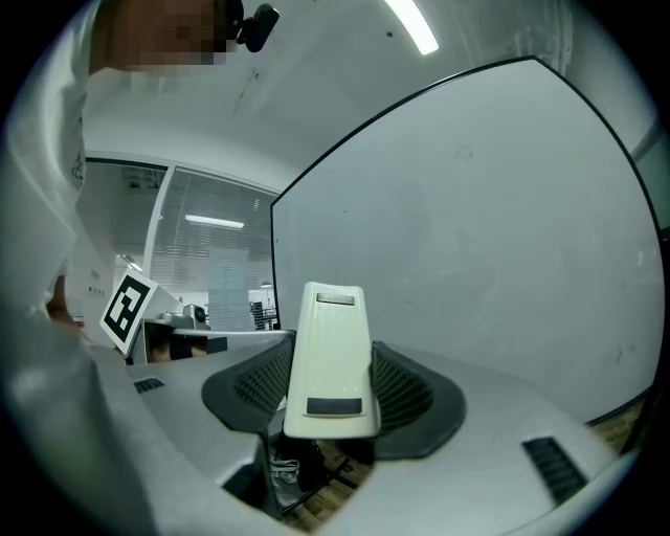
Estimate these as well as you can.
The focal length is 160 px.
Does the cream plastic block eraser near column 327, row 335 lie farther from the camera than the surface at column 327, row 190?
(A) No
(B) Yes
A
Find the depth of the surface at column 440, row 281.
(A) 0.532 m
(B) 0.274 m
B
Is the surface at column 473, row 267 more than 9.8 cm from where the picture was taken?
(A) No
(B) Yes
B
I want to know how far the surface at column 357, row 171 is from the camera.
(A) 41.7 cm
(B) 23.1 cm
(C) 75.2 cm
A
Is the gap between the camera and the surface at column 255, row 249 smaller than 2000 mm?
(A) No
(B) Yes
B
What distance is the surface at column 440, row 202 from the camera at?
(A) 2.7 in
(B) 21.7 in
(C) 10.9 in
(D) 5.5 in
C
